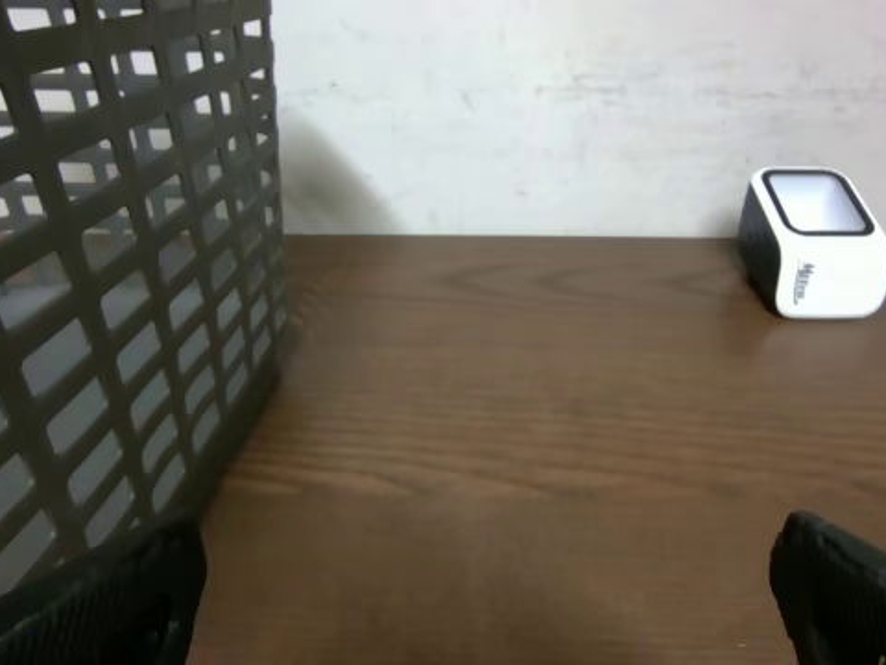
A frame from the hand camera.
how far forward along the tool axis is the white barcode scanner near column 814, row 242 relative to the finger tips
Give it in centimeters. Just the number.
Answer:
36.2
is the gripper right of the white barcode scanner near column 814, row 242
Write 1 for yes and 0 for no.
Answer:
0
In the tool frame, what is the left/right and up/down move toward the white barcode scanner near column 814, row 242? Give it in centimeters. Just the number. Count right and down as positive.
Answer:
(24.8, 6.3)
